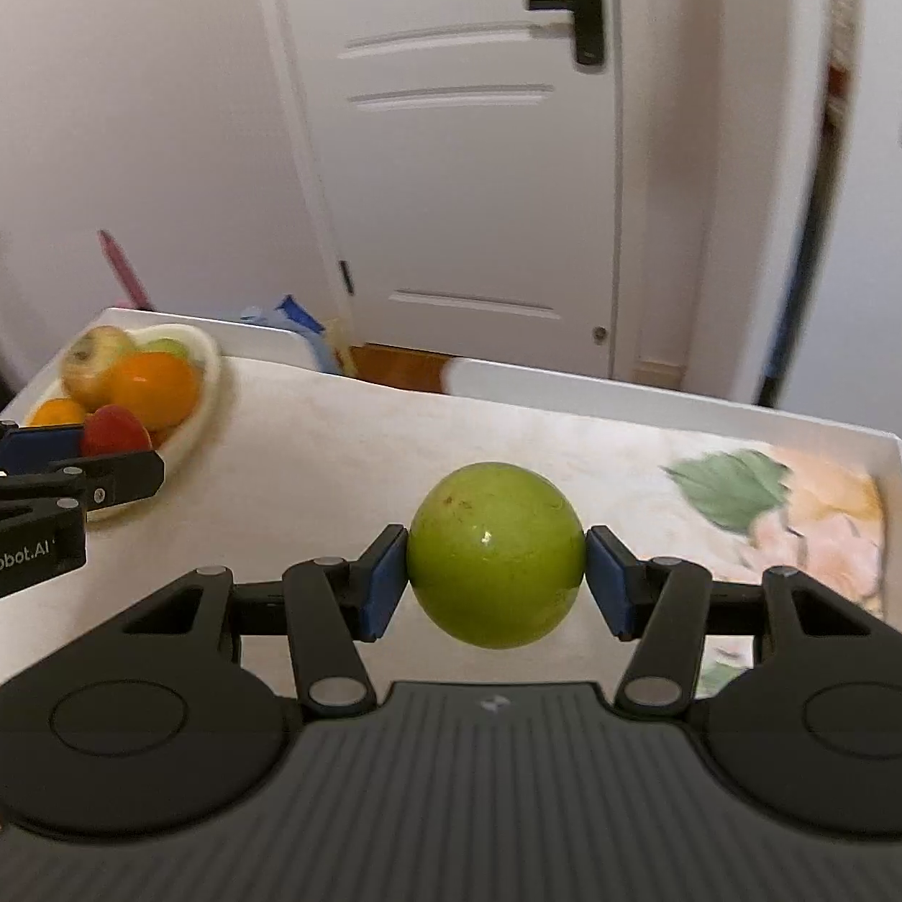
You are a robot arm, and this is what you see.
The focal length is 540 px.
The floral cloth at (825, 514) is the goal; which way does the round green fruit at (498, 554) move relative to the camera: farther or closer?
farther

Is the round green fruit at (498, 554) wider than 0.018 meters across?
yes

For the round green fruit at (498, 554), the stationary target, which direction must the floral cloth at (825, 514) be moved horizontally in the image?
left

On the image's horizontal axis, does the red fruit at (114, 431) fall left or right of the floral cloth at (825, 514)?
left

